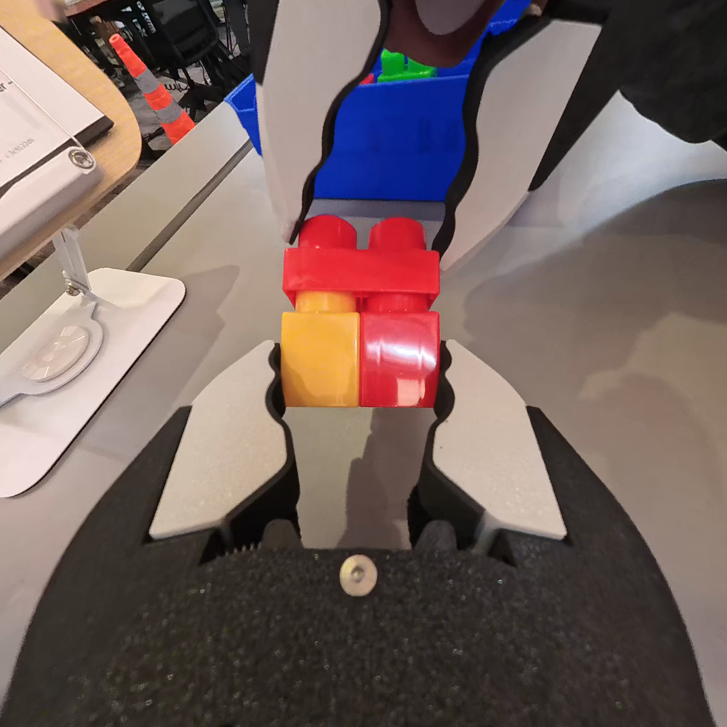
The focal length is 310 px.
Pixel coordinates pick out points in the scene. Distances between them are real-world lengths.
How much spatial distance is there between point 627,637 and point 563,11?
0.137 metres

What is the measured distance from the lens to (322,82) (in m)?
0.092

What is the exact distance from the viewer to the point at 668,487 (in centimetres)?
16.0

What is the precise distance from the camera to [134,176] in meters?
2.246

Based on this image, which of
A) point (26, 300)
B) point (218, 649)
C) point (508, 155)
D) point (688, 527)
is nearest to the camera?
point (218, 649)

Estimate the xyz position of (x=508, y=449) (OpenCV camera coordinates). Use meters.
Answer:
(0.036, 0.021, 0.075)

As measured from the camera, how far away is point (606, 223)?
0.259m

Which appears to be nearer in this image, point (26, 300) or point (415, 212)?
point (415, 212)

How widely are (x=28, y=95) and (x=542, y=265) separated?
0.371 meters

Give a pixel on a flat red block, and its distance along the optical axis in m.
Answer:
(360, 270), 0.123 m

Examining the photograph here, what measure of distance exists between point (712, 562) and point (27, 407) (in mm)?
482

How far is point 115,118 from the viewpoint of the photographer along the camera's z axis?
225 mm

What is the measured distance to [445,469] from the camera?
0.071 metres

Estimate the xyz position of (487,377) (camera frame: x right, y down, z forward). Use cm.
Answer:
(4.1, 0.5, 10.1)

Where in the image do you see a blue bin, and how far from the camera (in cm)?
(393, 149), 28.1 cm

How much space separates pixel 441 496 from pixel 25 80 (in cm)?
33.2

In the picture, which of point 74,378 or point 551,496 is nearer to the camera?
point 551,496

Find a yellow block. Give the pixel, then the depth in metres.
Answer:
(319, 360), 0.119 metres

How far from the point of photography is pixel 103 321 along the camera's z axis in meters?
0.313

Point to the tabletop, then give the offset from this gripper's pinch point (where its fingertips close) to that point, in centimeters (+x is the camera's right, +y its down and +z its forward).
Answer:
[590, 354], offset (15.3, 0.3, 6.1)

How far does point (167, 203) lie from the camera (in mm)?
427
